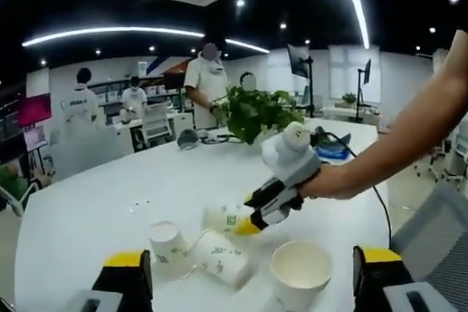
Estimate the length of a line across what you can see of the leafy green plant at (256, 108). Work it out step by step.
Physical size ≈ 33.6 cm
Endpoints: (224, 123), (291, 94)
Size in pixels = √((291 − 224)² + (123 − 94)²) = 73 px
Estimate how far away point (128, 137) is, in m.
2.37
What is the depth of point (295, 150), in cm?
24.2
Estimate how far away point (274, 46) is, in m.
5.33
